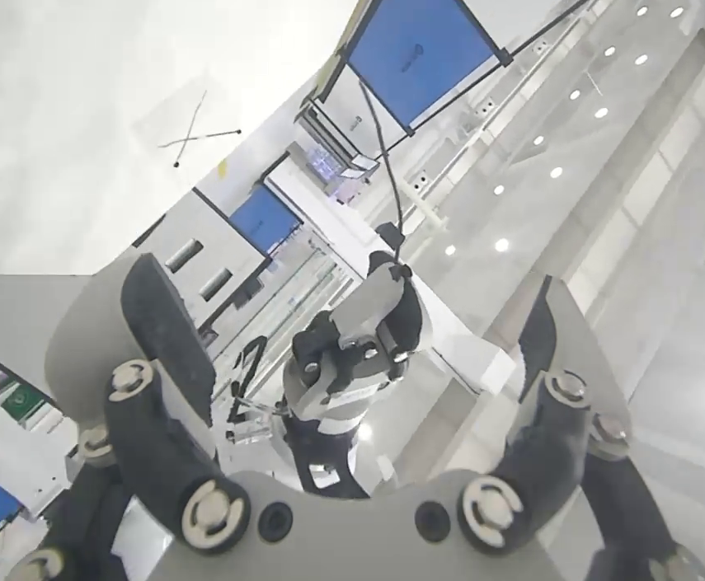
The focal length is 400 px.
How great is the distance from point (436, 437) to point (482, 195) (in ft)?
9.609

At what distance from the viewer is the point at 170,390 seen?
83mm

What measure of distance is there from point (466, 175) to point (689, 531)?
153.40 inches

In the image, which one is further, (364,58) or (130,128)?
(364,58)

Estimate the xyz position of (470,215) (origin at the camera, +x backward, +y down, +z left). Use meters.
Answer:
(-4.759, -0.951, -1.490)

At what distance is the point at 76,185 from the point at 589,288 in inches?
152.94

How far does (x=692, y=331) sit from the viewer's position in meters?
2.888

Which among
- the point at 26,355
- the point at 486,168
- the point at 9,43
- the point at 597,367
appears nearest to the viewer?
the point at 597,367

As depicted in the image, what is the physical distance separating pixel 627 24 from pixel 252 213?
5220 millimetres

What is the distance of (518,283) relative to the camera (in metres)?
3.798

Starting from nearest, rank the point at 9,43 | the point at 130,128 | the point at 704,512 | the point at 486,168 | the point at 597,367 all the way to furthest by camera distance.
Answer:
the point at 597,367 → the point at 9,43 → the point at 130,128 → the point at 704,512 → the point at 486,168

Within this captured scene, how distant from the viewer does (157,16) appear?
250mm

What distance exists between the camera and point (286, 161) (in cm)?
375.1

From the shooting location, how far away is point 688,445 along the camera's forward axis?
2.610 m

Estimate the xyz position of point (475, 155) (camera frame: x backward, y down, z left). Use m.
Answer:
(-4.819, -1.760, -1.603)

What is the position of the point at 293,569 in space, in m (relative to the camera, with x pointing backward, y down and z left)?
(-0.058, 0.040, 0.008)

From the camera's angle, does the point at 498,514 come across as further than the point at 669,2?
No

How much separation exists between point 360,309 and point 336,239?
3.718 metres

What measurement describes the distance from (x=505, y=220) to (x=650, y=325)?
173.6cm

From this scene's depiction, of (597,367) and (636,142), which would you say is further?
(636,142)

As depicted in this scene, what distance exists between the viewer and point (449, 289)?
14.449 feet

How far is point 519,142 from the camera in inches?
189.47

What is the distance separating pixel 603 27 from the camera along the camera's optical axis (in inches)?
175.19
